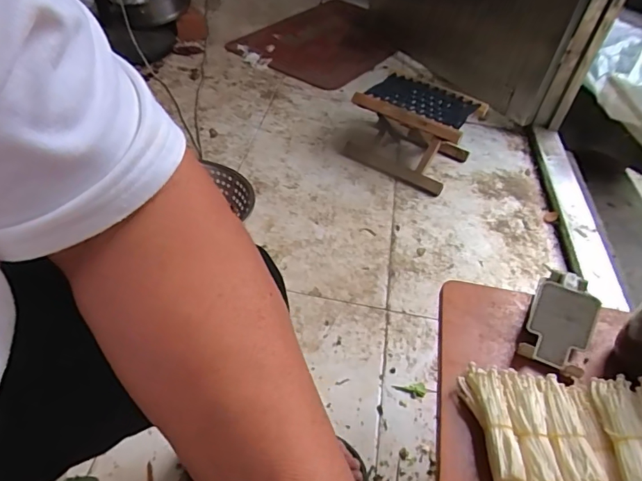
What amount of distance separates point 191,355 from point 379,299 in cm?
70.1

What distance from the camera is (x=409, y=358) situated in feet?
2.624

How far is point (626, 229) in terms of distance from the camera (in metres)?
1.340

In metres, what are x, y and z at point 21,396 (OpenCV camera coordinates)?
(-0.219, 0.114, 0.333)

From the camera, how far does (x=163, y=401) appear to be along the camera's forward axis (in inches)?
8.40

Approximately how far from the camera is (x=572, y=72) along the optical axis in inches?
47.54

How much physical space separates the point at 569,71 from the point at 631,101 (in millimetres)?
168

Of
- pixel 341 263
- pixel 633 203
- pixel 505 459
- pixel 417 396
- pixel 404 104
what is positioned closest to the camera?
pixel 505 459

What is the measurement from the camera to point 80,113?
0.192 m

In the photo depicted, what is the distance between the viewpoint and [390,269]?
3.093 ft

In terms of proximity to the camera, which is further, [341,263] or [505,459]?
[341,263]

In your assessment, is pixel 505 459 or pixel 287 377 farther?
pixel 505 459

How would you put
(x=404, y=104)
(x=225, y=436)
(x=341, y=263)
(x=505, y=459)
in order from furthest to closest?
(x=404, y=104) → (x=341, y=263) → (x=505, y=459) → (x=225, y=436)

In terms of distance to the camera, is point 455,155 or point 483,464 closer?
point 483,464

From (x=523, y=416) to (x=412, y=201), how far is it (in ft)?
2.323

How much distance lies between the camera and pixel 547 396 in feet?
1.482

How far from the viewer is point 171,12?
1462 millimetres

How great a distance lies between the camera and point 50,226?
206mm

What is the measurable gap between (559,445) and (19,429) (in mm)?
451

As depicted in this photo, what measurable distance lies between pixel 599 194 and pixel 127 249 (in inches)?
58.68

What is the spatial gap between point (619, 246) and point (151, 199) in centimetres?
129.2

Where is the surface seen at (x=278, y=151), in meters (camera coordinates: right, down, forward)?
(-0.110, -0.229, 1.177)

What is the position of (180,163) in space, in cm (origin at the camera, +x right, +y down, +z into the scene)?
(-7.5, -4.1, 24.3)
